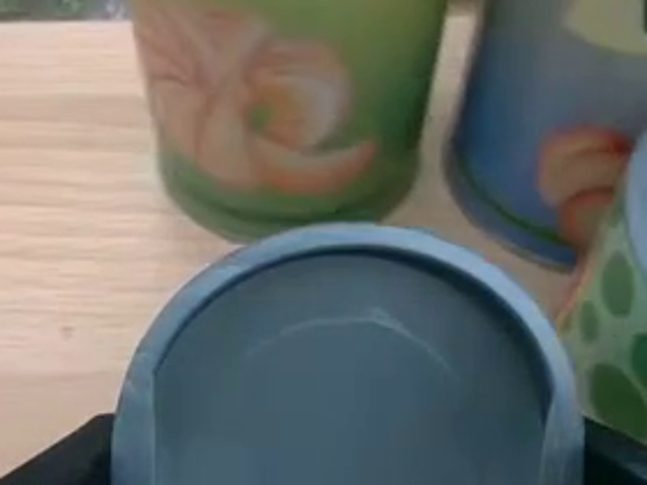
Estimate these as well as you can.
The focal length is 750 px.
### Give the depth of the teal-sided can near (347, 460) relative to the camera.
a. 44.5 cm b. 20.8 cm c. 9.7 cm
c

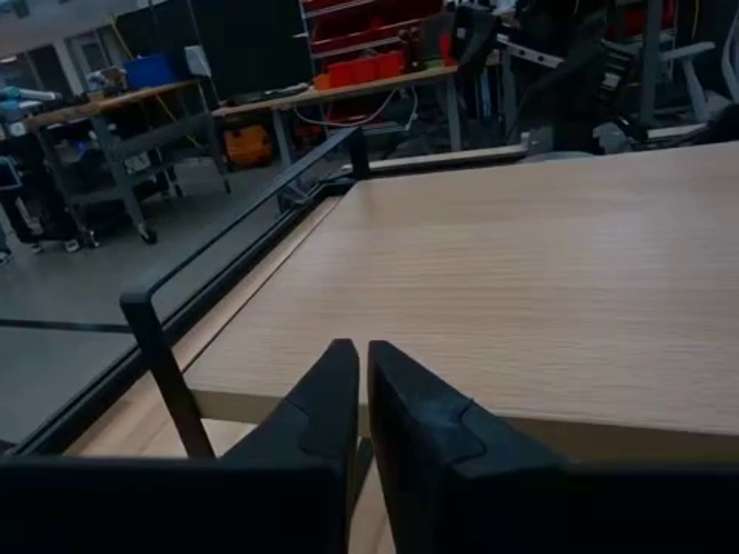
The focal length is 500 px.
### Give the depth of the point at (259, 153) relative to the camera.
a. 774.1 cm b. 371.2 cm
b

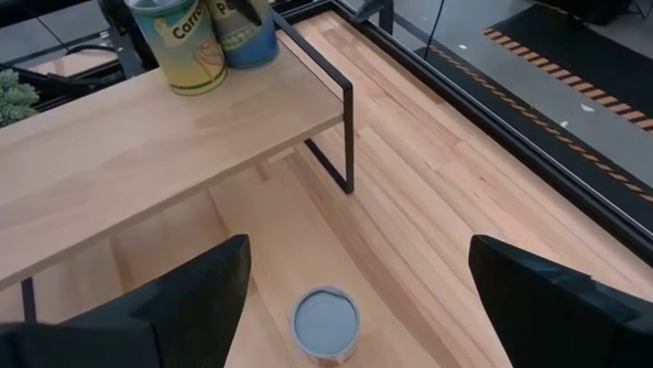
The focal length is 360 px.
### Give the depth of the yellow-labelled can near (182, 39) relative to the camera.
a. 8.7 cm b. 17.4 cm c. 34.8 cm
c

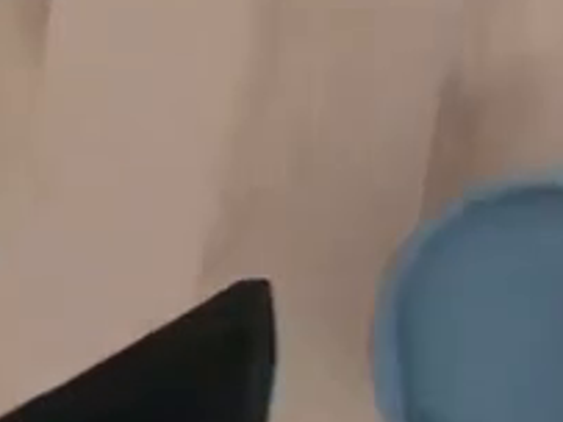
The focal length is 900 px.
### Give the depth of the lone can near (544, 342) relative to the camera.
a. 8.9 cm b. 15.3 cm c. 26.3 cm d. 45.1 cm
b

